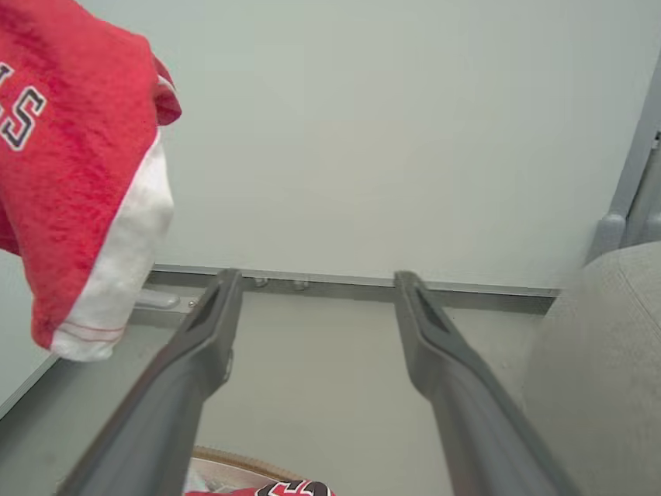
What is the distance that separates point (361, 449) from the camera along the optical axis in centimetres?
57.0

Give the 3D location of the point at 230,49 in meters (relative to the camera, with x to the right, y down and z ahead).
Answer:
(-0.159, -0.315, 0.591)

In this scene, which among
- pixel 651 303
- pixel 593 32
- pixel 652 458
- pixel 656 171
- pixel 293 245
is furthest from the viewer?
pixel 293 245

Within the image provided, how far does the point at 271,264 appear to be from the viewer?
0.817m

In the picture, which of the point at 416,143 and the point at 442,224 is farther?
the point at 442,224

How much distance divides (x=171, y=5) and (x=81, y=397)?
697 millimetres

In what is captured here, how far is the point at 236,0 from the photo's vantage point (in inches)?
21.61

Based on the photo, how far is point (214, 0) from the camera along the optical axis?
55.3 centimetres

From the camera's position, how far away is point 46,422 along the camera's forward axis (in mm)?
625

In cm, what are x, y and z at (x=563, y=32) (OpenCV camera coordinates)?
(31.0, -28.7, 51.6)

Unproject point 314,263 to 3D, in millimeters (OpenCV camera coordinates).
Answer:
(-33, 32, 794)

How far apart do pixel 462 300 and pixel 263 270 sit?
0.431 m

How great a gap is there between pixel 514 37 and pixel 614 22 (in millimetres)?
120

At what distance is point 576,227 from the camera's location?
2.154 ft

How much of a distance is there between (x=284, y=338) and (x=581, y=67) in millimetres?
655

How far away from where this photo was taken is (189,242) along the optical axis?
2.703 feet

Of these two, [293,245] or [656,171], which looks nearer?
[656,171]

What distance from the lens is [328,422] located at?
0.607 meters

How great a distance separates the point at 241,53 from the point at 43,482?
735 mm

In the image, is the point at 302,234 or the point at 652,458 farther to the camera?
the point at 302,234

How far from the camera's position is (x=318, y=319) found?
806 mm

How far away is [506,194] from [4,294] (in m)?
0.824

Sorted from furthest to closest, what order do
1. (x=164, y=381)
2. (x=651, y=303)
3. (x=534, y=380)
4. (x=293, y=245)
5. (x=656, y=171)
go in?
(x=293, y=245) → (x=656, y=171) → (x=534, y=380) → (x=651, y=303) → (x=164, y=381)
